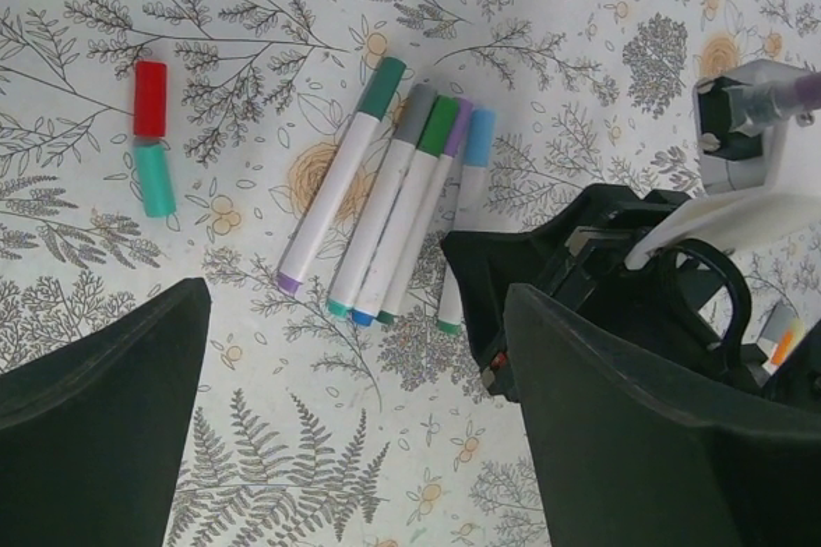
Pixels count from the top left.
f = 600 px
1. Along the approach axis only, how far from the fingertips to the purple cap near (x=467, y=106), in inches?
About 6.3 in along the axis.
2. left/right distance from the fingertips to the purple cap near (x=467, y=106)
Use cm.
For the purple cap near (x=467, y=106): 5.2 cm right.
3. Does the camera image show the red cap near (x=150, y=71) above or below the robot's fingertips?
The red cap near (x=150, y=71) appears above the robot's fingertips in the camera image.
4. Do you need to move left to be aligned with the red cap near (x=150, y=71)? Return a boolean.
True
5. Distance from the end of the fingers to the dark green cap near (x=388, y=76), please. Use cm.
The fingertips are 16.5 cm from the dark green cap near (x=388, y=76).
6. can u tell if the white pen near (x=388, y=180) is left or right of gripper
From what I can see, right.
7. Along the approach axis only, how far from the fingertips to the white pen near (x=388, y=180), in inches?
4.9 in more.
